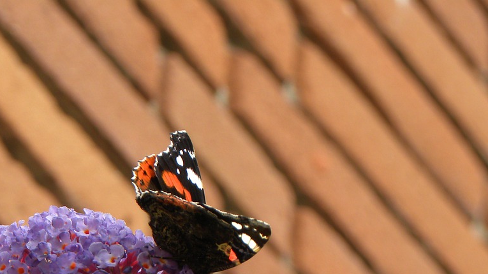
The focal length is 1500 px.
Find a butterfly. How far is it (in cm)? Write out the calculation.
Pixel: (192, 214)
Edges: (146, 158), (234, 266)
Size in the image = √((234 − 146)² + (266 − 158)²) = 139 px
Physical size ≈ 4.5 cm
Depth = focal length × physical size ÷ size in the image = 1500 × 4.5 ÷ 139 = 48.6 cm
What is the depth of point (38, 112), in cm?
83.8
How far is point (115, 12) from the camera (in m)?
0.894
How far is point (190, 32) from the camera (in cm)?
93.9
